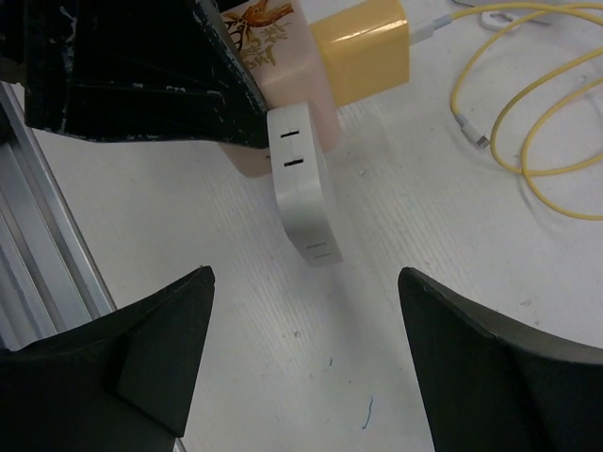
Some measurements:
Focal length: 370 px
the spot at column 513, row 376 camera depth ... 6.6 cm
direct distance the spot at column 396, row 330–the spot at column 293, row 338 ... 7.3 cm
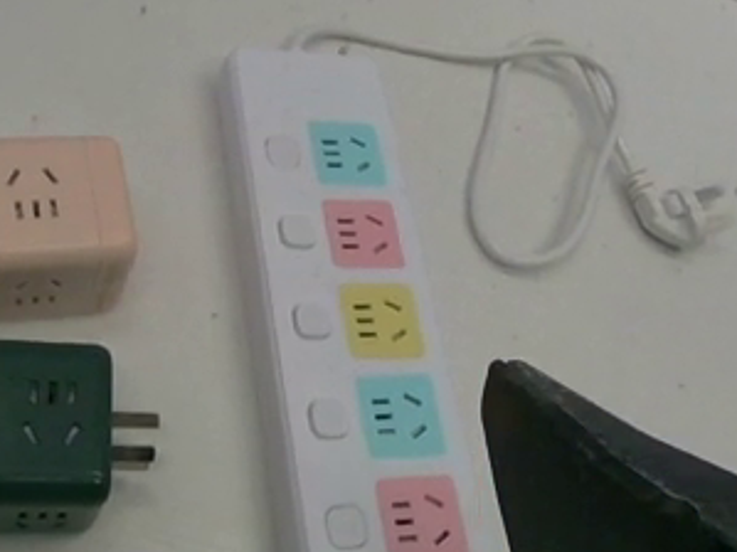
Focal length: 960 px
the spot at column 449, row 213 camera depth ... 48.9 cm
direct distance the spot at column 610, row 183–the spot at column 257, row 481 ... 26.8 cm
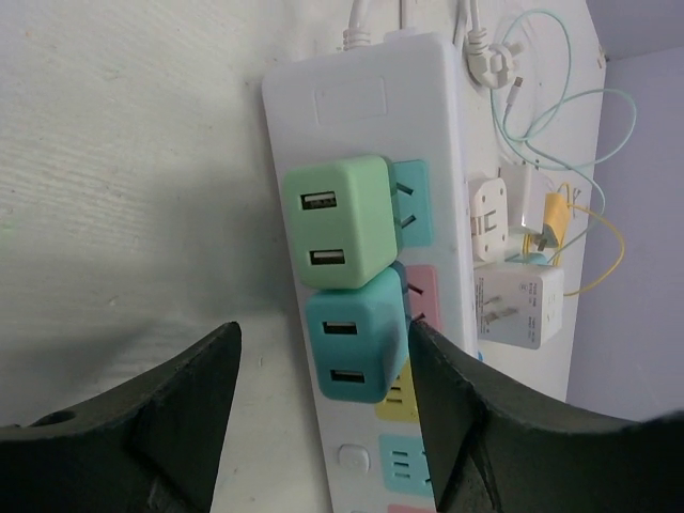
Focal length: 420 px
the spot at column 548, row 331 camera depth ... 33.0 cm
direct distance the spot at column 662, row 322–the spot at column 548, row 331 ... 42.3 cm
